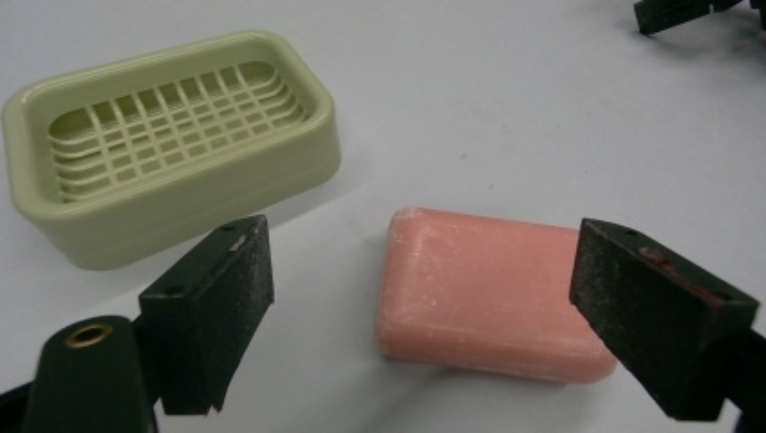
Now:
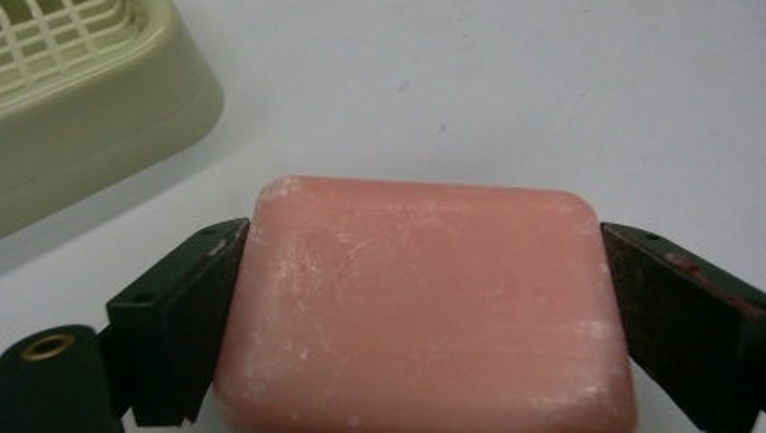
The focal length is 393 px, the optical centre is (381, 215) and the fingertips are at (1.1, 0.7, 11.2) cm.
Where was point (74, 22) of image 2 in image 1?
[257, 108]
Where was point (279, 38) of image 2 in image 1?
[376, 117]
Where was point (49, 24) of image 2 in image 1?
[241, 108]
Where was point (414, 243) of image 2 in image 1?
[491, 250]
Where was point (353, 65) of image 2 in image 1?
[428, 139]
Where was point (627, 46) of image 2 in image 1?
[617, 140]
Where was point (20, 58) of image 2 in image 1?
[226, 131]
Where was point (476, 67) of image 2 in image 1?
[513, 147]
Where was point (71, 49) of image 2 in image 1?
[258, 126]
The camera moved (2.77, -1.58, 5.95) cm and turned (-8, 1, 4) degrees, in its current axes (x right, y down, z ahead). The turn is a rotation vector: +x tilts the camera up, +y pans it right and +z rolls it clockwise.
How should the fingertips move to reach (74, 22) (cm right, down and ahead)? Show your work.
In image 1: (257, 108)
Lens distortion: small
Corrected for the turn = (257, 108) rotated by (8, -1, -4) degrees = (234, 55)
Shift in x = 234 − 74 = 160 px
Pixels from centre = 234 − 381 = -147 px
Depth = (focal length × move right − pixels from centre × move ahead) ÷ shift = (393 × 2.77 − (-147) × 5.95) ÷ 160 = (1088.61 − (-874.65)) ÷ 160 = 1963.26 ÷ 160 = 12.3 cm
Right of the camera = (x − centre x) × depth ÷ focal length = (74 − 381) × 12.3 ÷ 393 = -9.6 cm
Down from the camera = (y − centre y) × depth ÷ focal length = (22 − 215) × 12.3 ÷ 393 = -6.0 cm
Offset = (right, down, depth) − fingertips = (-9.6, -6.0, 12.3) − (1.1, 0.7, 11.2) = (-10.7, -6.7, 1.1) cm
If I closed now, would that point be between the fingertips? no
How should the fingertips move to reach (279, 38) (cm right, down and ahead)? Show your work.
In image 1: (376, 117)
Lens distortion: small
Corrected for the turn = (376, 117) rotated by (8, -1, -4) degrees = (360, 57)
Shift in x = 360 − 279 = 81 px
Pixels from centre = 360 − 381 = -21 px
Depth = (focal length × move right − pixels from centre × move ahead) ÷ shift = (393 × 2.77 − (-21) × 5.95) ÷ 81 = (1088.61 − (-124.95)) ÷ 81 = 1213.56 ÷ 81 = 15.0 cm
Right of the camera = (x − centre x) × depth ÷ focal length = (279 − 381) × 15.0 ÷ 393 = -3.9 cm
Down from the camera = (y − centre y) × depth ÷ focal length = (38 − 215) × 15.0 ÷ 393 = -6.8 cm
Offset = (right, down, depth) − fingertips = (-3.9, -6.8, 15.0) − (1.1, 0.7, 11.2) = (-5.0, -7.5, 3.8) cm
If I closed now, would that point be between the fingertips? no
